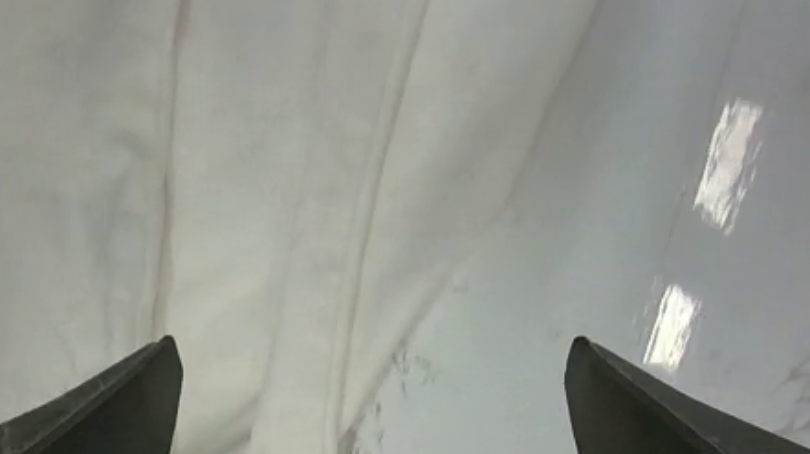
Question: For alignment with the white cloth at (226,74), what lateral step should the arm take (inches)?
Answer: Left by 2.0 inches

